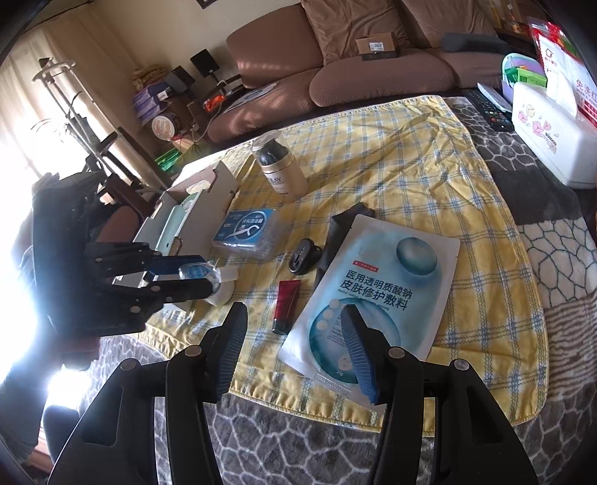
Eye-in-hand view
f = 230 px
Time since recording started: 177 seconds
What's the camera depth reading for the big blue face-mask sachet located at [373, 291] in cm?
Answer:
18.7 centimeters.
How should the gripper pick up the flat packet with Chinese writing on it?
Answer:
Pinch it gently by an edge so the packet doesn't get crushed or torn.
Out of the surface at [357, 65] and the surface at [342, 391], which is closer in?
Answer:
The surface at [342, 391].
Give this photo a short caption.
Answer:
Robot grippers over a cluttered living-room table
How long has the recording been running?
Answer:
It has been running for 177 seconds.
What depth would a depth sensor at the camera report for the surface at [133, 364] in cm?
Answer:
6.2 centimeters.
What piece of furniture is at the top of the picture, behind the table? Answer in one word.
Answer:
Sofa
